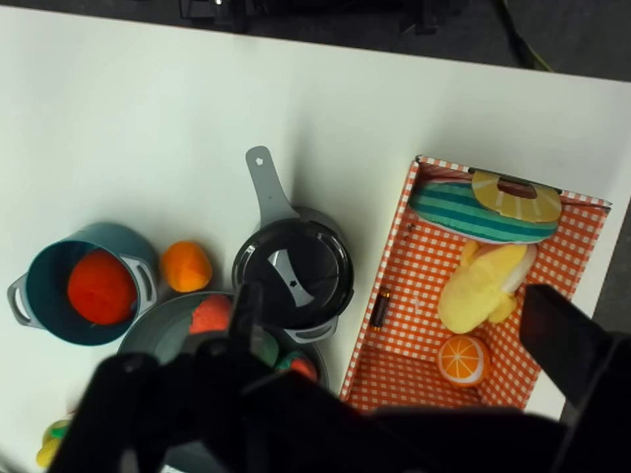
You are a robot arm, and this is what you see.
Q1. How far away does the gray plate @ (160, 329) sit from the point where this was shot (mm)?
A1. Approximately 554 millimetres.

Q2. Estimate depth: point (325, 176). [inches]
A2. Approximately 20.4 inches.

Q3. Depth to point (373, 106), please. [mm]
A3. Approximately 499 millimetres.

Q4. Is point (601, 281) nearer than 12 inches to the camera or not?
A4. No.

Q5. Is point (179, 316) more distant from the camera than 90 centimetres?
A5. No.

